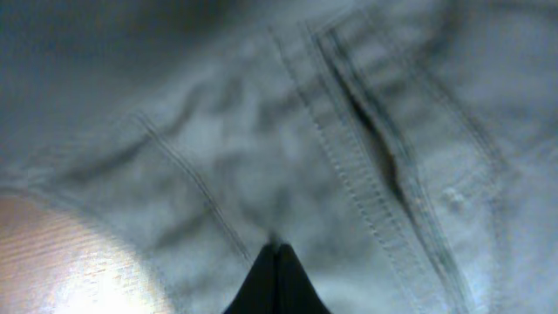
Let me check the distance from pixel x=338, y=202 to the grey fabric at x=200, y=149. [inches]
It's about 2.8in.

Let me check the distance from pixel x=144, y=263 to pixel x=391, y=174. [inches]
It's about 4.9in.

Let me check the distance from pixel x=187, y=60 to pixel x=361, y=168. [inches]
It's about 3.8in.

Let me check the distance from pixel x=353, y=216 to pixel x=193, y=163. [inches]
It's about 3.2in.

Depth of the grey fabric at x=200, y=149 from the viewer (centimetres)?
Close to 12.8cm.

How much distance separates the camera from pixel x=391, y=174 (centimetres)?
It's roughly 14.5cm from the lens.

